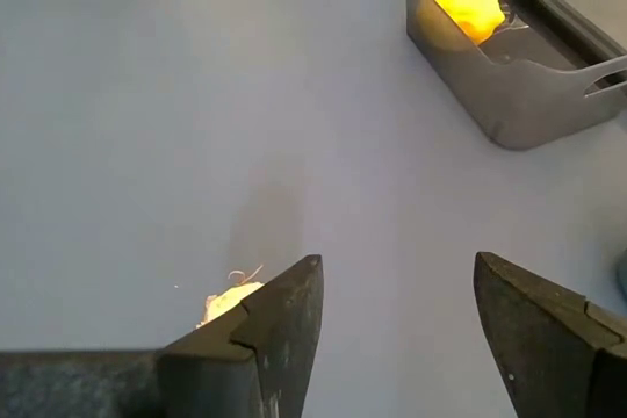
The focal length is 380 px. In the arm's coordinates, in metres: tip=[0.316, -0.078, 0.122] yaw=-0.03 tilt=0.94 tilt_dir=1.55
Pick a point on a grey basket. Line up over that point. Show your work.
Grey basket: pixel (531, 100)
Spot straight below the gripper: (384, 359)
Gap right in the image ≈ 0.099 m
Gap up in the image ≈ 0.145 m
Image right, in the arm's axes = (cos(yaw), sin(yaw)) = (cos(-0.03), sin(-0.03)) = (1.000, -0.030)
Image up, in the arm's axes = (-sin(yaw), cos(yaw)) = (0.030, 1.000)
Move = gap right · image right + gap up · image up = 0.099 · (1.000, -0.030) + 0.145 · (0.030, 1.000) = (0.103, 0.142) m
Goal = tip + move = (0.316, -0.078) + (0.103, 0.142) = (0.419, 0.064) m
Distance to move = √(0.103² + 0.142²) = 0.175 m
Lined up to begin with (within 0.02 m)? 0.175 ≥ 0.02, so no
